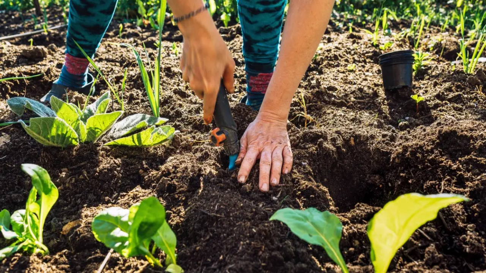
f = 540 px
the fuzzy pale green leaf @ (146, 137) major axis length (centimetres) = 14.0
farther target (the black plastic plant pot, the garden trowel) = black plastic plant pot
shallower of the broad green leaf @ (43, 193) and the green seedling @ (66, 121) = broad green leaf
